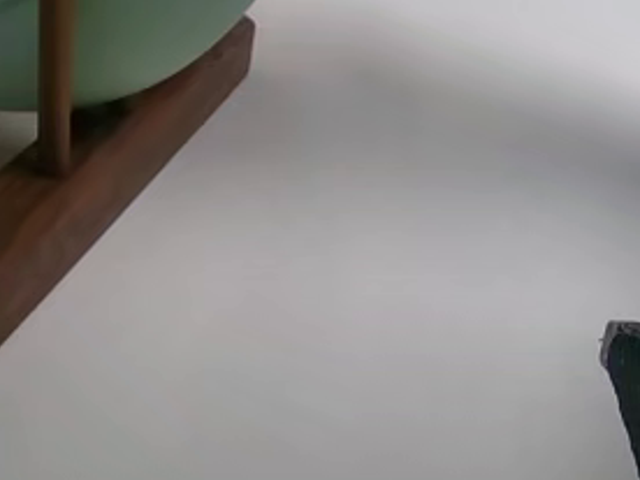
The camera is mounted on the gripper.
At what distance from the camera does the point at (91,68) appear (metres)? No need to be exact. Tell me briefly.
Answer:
The depth of the point at (91,68) is 0.21m.
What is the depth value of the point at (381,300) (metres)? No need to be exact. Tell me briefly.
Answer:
The point at (381,300) is at a depth of 0.23m.
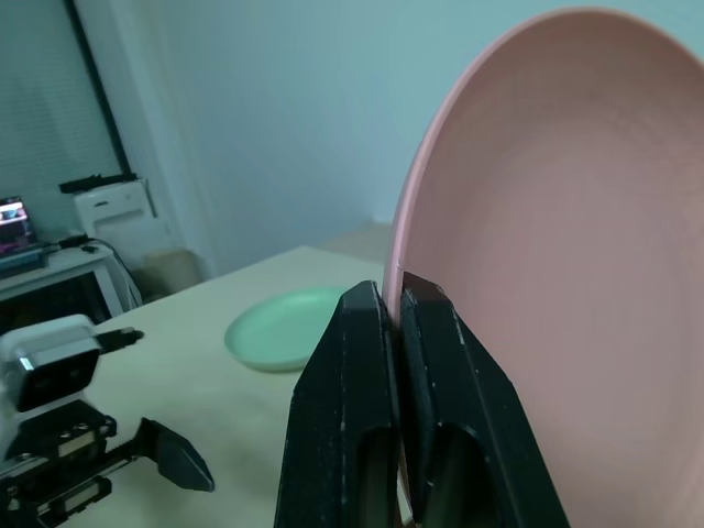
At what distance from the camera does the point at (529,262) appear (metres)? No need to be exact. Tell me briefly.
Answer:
The depth of the point at (529,262) is 0.13m.
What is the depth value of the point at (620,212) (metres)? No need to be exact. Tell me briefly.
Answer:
The point at (620,212) is at a depth of 0.15m.
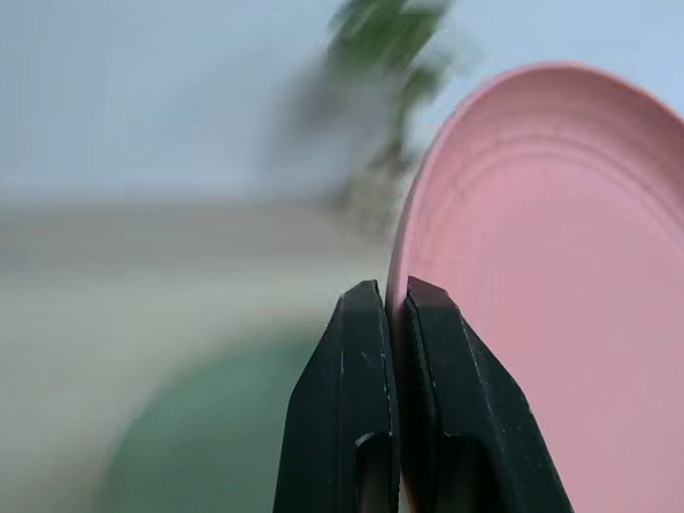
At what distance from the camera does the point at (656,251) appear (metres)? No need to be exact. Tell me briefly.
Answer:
The depth of the point at (656,251) is 0.18m.
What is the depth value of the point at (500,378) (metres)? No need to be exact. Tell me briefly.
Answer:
The point at (500,378) is at a depth of 0.07m.
